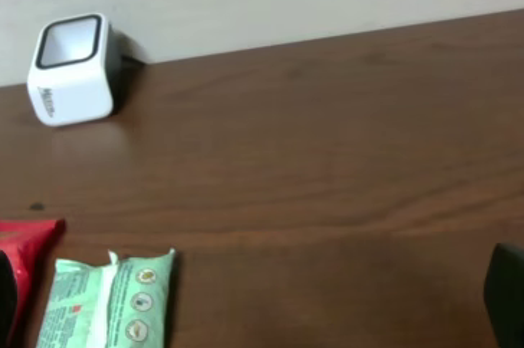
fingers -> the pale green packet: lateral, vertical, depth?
78 mm left; 138 mm down; 110 mm forward

